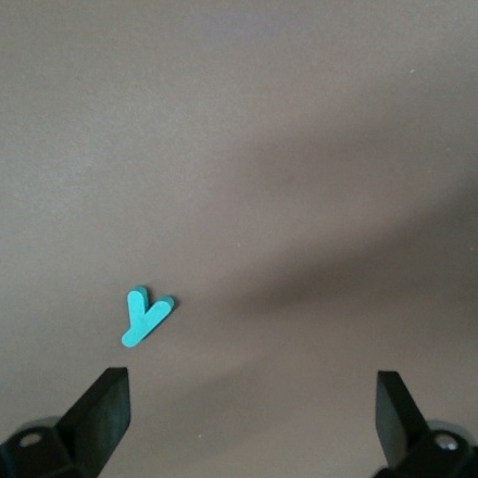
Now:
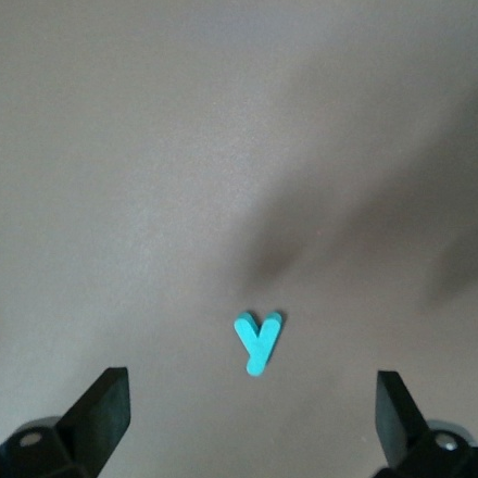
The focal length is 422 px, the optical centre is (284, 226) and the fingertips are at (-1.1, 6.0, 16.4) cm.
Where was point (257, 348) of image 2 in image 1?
[140, 323]
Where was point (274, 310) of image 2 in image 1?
[170, 294]
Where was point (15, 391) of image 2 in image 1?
out of view
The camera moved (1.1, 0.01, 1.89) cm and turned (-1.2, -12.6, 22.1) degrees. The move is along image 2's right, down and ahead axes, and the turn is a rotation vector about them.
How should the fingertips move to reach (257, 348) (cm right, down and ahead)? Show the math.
Match in image 1: (140, 323)
Lens distortion: small
Corrected for the turn = (140, 323) rotated by (1.2, 12.6, -22.1) degrees = (279, 338)
Disparity in x = 279 - 257 = 22 px
Pixels from centre = 279 - 284 = -5 px
Depth = (focal length × move right - pixels from centre × move ahead) / disparity = (422 × 1.1 - (-5) × 1.89) / 22 = (464.2 - (-9.45)) / 22 = 473.65 / 22 = 21.5 cm
Right of the camera = (x - centre x) × depth / focal length = (257 - 284) × 21.5 / 422 = -1.4 cm
Down from the camera = (y - centre y) × depth / focal length = (348 - 226) × 21.5 / 422 = 6.2 cm
From the fingertips = (right, down, depth) - fingertips = (-1.4, 6.2, 21.5) - (-1.1, 6.0, 16.4) = (-0.3, 0.2, 5.1) cm
Between the fingers? no
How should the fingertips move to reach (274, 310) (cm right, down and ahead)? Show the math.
Match in image 1: (170, 294)
Lens distortion: small
Corrected for the turn = (170, 294) rotated by (1.2, 12.6, -22.1) degrees = (294, 303)
Disparity in x = 294 - 274 = 20 px
Pixels from centre = 294 - 284 = 10 px
Depth = (focal length × move right - pixels from centre × move ahead) / disparity = (422 × 1.1 - 10 × 1.89) / 20 = (464.2 - 18.9) / 20 = 445.3 / 20 = 22.3 cm
Right of the camera = (x - centre x) × depth / focal length = (274 - 284) × 22.3 / 422 = -0.5 cm
Down from the camera = (y - centre y) × depth / focal length = (310 - 226) × 22.3 / 422 = 4.4 cm
From the fingertips = (right, down, depth) - fingertips = (-0.5, 4.4, 22.3) - (-1.1, 6.0, 16.4) = (0.6, -1.6, 5.9) cm
Between the fingers? no
